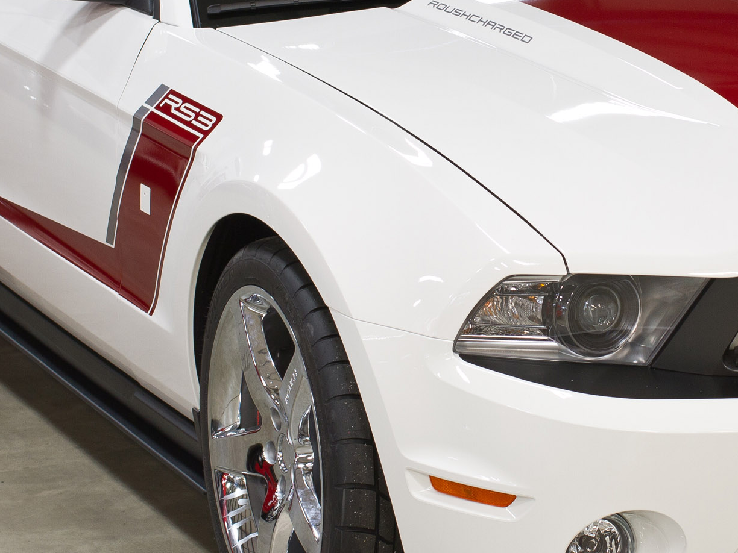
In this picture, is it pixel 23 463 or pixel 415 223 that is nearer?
pixel 415 223

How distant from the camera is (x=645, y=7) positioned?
278 centimetres

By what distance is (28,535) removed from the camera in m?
3.19

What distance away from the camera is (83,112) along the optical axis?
119 inches

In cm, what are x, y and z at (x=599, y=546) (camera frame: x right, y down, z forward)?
(28, 32, 220)

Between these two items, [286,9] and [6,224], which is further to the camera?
[6,224]

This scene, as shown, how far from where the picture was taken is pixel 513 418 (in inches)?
83.5

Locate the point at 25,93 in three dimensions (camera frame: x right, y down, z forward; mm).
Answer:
(-594, -319, 3248)

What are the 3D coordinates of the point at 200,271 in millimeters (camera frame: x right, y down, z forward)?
(-242, -8, 2705)

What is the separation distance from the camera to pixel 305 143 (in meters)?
2.44

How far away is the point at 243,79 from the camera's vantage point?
8.65 feet

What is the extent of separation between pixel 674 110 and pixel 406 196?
0.39m

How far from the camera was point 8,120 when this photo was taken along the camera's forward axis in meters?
3.34

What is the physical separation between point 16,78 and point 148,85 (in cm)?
53

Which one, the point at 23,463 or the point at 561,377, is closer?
the point at 561,377

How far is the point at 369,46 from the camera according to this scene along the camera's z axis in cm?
270

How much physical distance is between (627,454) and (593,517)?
9cm

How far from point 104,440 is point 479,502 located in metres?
1.59

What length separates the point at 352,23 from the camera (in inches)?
111

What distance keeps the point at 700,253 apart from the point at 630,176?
15 centimetres

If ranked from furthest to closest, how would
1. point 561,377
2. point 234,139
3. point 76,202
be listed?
point 76,202 > point 234,139 > point 561,377

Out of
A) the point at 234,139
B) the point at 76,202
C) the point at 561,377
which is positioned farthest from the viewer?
the point at 76,202

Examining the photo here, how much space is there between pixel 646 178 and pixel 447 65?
468 millimetres
